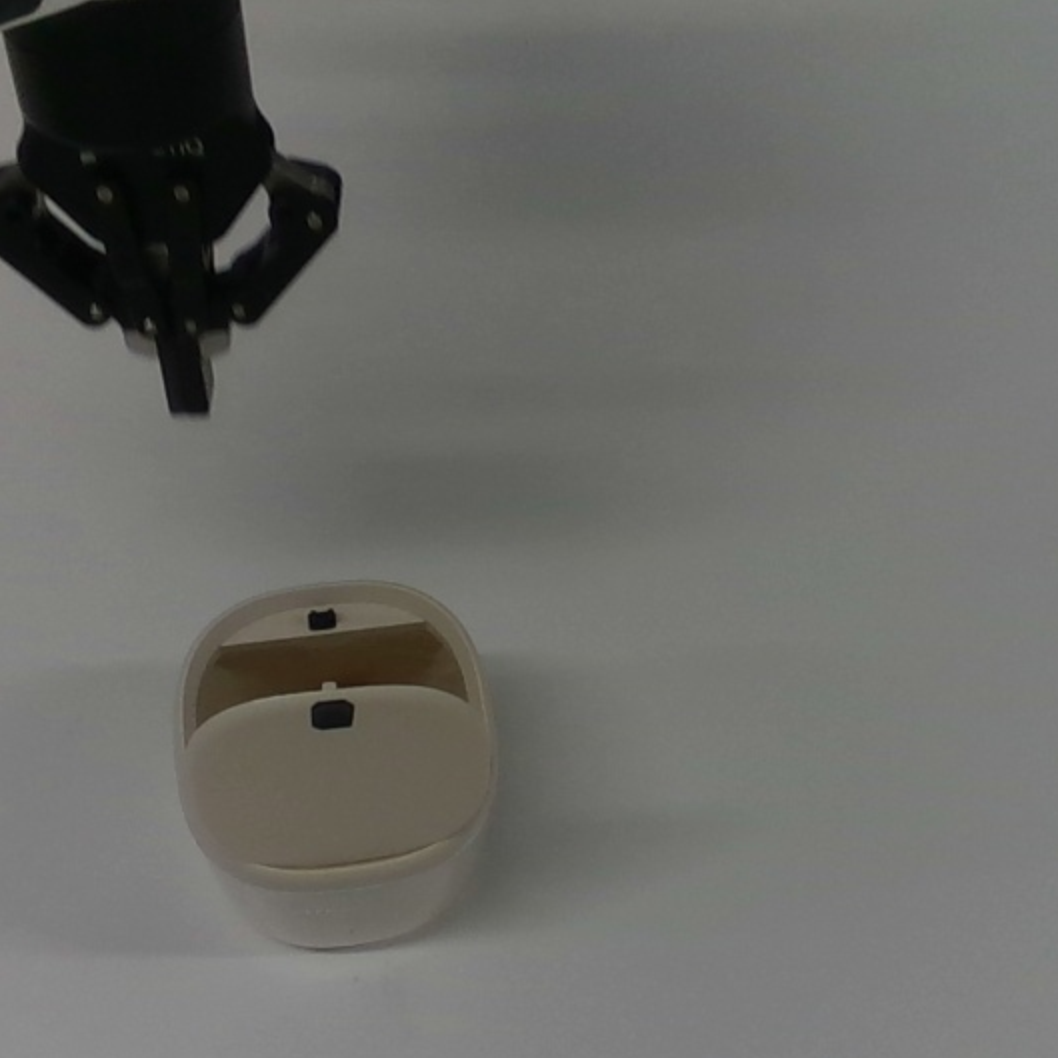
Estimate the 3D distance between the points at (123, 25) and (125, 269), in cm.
10.4
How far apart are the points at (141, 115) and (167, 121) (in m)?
0.008
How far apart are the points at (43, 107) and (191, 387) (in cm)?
13.1
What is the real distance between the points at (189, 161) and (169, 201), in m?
0.015
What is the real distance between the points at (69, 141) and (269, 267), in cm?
8.6
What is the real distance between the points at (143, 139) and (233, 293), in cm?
8.3
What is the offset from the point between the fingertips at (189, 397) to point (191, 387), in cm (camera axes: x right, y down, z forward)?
0.4, -0.2, -1.7
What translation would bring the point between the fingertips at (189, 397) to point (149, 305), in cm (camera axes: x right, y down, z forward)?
-0.7, -2.8, -4.5
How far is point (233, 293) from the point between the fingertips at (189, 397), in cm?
6.2
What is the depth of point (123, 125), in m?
0.546
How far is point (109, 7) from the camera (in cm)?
53.0
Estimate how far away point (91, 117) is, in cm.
54.4
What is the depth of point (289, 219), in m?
0.604
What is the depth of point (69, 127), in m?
0.550
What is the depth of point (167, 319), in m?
0.640
